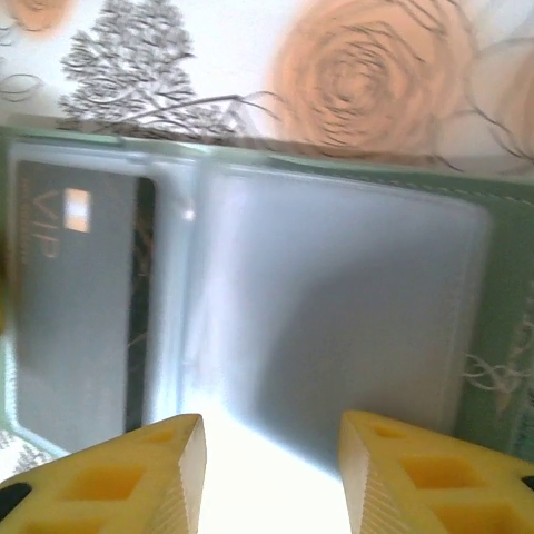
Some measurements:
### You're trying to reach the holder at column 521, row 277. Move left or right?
The side of the gripper that the holder at column 521, row 277 is on is the right.

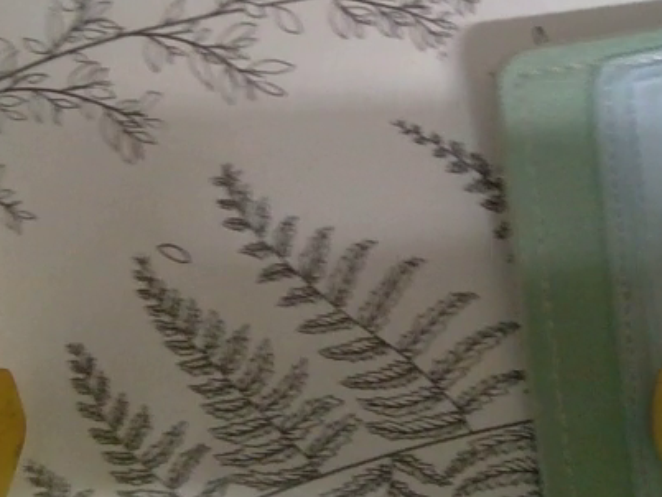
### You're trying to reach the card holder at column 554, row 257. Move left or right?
The side of the gripper that the card holder at column 554, row 257 is on is the right.

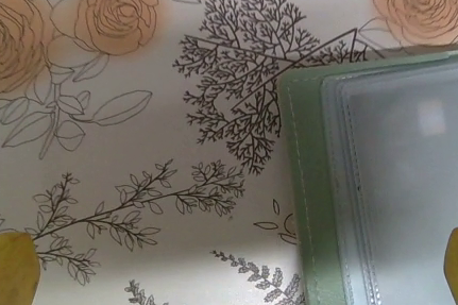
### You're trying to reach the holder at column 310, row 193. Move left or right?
The side of the gripper that the holder at column 310, row 193 is on is the right.

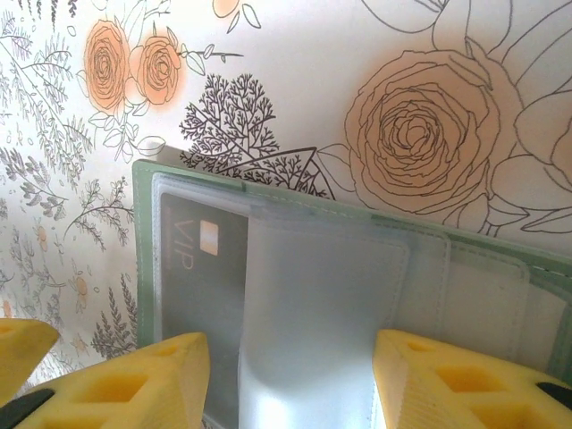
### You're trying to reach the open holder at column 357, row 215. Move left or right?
The side of the gripper that the open holder at column 357, row 215 is on is the right.

